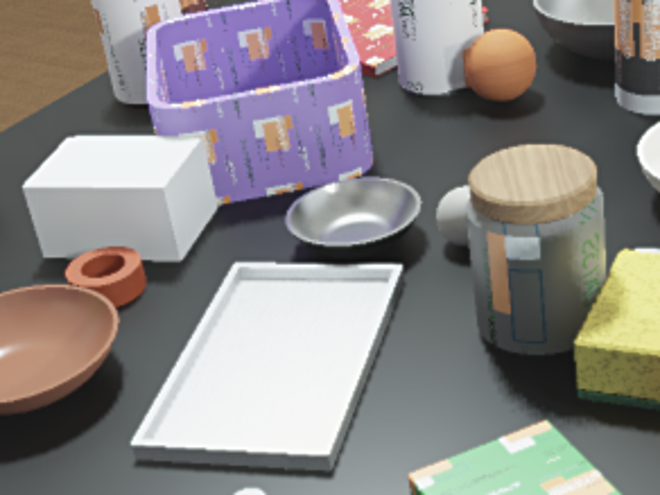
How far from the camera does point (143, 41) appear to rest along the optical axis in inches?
45.79

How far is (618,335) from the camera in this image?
73.0cm

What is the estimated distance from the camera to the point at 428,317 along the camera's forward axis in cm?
84.3

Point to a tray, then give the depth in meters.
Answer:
[274, 367], 0.815 meters

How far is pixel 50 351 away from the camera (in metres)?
0.865

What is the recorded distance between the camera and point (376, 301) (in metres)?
0.862

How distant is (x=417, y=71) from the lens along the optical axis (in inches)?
43.91

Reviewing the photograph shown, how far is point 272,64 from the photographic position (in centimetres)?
116.6

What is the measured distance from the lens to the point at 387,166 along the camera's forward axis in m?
1.030

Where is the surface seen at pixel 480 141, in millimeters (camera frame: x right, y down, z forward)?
(115, -81, 1044)
